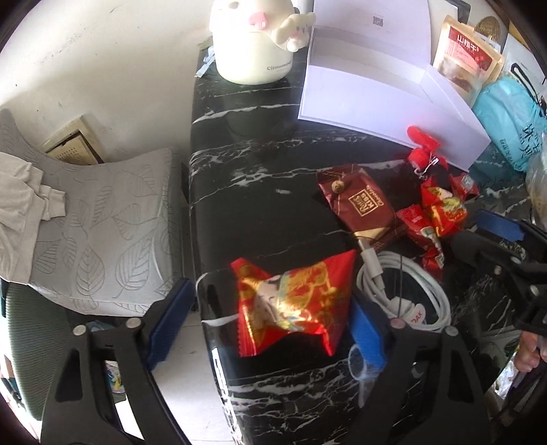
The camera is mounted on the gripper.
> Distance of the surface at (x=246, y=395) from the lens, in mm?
About 89 mm
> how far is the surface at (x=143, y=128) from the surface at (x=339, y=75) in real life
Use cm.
About 63.4 cm
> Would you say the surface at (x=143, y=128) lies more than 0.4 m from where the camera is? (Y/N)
Y
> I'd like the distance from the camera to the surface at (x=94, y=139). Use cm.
About 49.2 cm
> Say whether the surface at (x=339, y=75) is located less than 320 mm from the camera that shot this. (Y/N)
Y
